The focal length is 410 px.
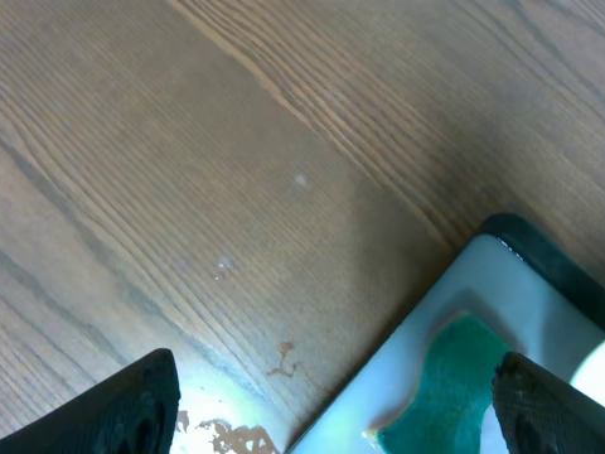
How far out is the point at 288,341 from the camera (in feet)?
1.028

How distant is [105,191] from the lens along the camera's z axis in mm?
344

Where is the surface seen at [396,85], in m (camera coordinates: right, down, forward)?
(0.086, -0.129, 0.366)

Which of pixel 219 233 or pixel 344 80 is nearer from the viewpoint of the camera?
pixel 219 233

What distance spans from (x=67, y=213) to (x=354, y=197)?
0.230 m

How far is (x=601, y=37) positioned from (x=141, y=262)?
0.476m

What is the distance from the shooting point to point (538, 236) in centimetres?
29.6

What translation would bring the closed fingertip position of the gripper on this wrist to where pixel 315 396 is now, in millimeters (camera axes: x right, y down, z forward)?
(3, 92, 208)

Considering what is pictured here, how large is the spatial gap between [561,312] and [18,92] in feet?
1.599

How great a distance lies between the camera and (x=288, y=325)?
0.316 m

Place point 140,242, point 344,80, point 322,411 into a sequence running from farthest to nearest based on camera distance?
point 344,80 > point 140,242 > point 322,411

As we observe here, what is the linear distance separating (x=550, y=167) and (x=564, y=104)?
0.068 metres

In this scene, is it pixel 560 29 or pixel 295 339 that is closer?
pixel 295 339

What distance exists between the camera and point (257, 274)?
0.326 m

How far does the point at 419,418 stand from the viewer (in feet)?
0.896

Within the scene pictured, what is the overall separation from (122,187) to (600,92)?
0.440 m

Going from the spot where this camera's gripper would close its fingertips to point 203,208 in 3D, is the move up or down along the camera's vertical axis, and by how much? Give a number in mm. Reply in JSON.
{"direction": "up", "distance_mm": 49}

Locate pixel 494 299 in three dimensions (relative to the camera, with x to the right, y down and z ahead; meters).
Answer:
(0.154, 0.058, 0.315)

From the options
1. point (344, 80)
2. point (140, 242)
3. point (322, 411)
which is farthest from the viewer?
point (344, 80)

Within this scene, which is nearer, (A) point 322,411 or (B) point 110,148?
(A) point 322,411

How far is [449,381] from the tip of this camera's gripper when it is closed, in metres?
0.217

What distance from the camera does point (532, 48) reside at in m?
0.376

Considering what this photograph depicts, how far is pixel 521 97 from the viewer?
0.363 metres

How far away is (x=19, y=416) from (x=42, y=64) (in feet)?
0.932

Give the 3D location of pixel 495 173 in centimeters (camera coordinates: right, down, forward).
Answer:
(17.0, -4.7, 34.5)

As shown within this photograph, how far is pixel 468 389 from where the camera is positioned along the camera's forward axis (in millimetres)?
272

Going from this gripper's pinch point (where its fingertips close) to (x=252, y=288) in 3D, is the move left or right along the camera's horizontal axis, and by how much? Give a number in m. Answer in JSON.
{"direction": "left", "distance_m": 0.045}
